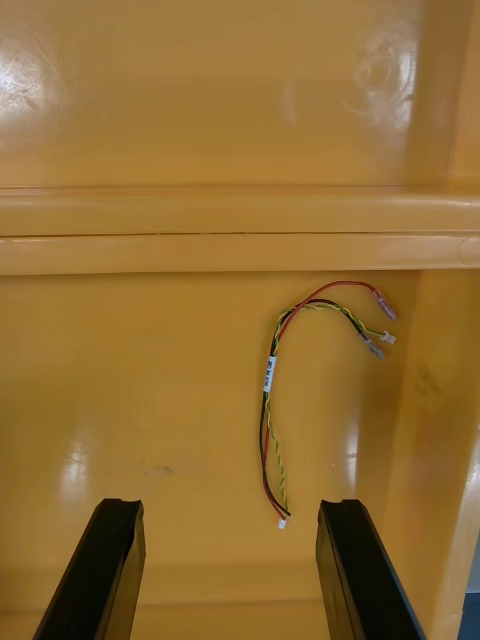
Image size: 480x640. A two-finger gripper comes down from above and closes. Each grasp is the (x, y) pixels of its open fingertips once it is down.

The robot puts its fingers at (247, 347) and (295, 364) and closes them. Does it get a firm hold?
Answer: Yes

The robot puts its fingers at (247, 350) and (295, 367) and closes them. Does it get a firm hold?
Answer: Yes

